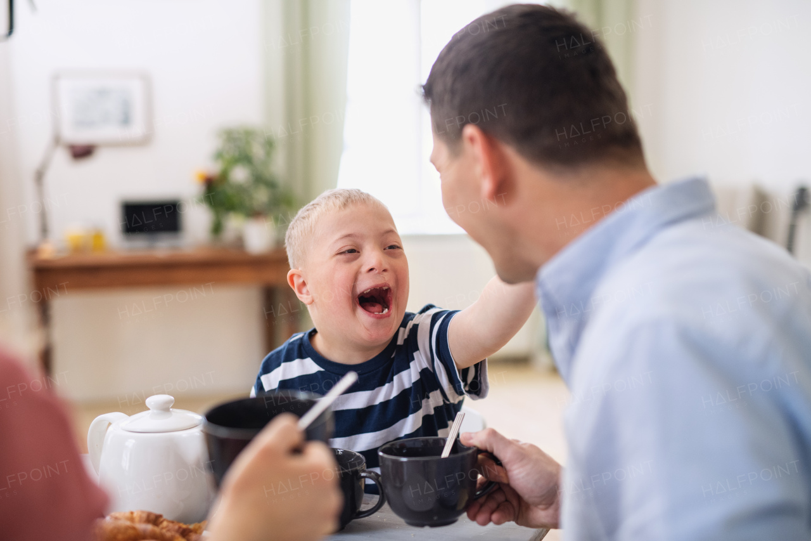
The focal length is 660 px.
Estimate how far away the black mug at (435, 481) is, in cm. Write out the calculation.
Edge pixels: (379, 472), (478, 472)
Physical span ≈ 11.4 cm
Span in pixels = 478 − 379 = 99 px
Distance from the camera = focal length × physical span / span in pixels = 660 × 11.4 / 99 = 76.0 cm
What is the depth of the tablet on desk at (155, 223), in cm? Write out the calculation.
Edge pixels: (120, 222), (182, 222)
Physical span ≈ 35.9 cm
Span in pixels = 182 − 120 = 62 px
Distance from the camera = focal length × physical span / span in pixels = 660 × 35.9 / 62 = 382.2 cm
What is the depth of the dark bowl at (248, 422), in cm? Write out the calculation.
Edge pixels: (209, 461), (332, 411)
Physical span ≈ 12.2 cm
Span in pixels = √((332 − 209)² + (461 − 411)²) = 133 px
Distance from the camera = focal length × physical span / span in pixels = 660 × 12.2 / 133 = 60.5 cm
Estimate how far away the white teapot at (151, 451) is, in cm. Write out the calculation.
Edge pixels: (164, 394), (164, 517)
Physical span ≈ 16.1 cm
Span in pixels = 517 − 394 = 123 px
Distance from the camera = focal length × physical span / span in pixels = 660 × 16.1 / 123 = 86.4 cm
